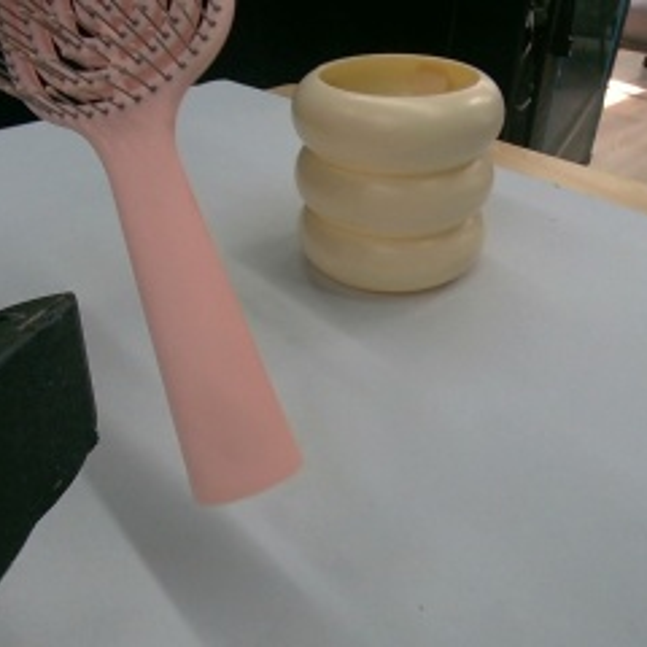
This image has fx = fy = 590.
estimated width of the cup at (397, 168):
9.6 centimeters
